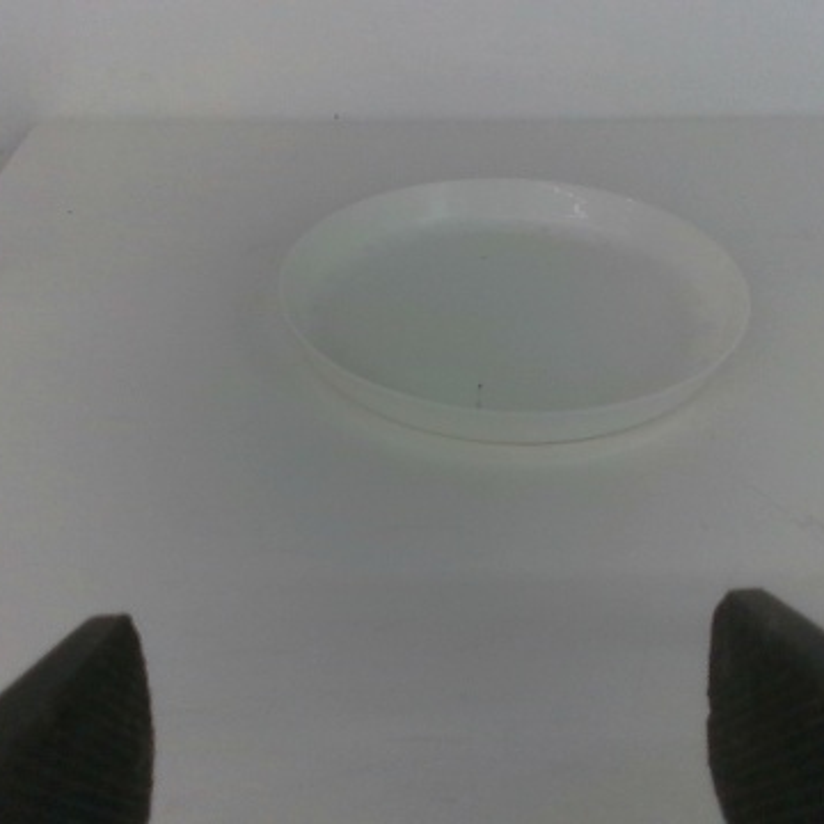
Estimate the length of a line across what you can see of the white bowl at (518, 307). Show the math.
Actual size ≈ 17.8 cm
Opposite edges: (282, 312), (749, 312)
Apparent size = 749 - 282 = 467 px
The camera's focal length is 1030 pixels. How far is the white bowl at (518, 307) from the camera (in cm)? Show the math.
Distance = focal length × actual size / apparent size = 1030 × 17.8 / 467 = 39.3 cm
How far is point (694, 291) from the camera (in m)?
0.42
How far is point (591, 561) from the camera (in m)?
0.31
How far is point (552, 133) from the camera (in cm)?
58.7
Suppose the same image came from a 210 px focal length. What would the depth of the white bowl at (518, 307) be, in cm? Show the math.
Distance = focal length × actual size / apparent size = 210 × 17.8 / 467 = 8.0 cm
